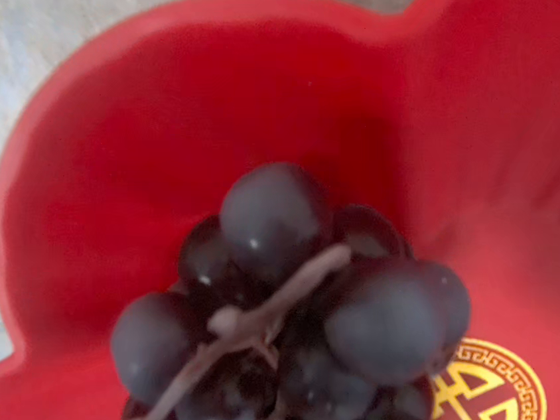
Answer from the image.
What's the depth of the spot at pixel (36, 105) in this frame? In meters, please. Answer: 0.069 metres
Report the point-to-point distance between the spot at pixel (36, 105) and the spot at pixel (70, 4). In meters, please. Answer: 0.057 metres
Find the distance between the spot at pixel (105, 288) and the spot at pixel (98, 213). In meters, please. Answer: 0.019 metres
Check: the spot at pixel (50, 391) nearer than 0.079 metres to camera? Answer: no
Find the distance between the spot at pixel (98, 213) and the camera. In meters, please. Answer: 0.085 metres
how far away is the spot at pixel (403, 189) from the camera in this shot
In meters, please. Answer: 0.102 metres
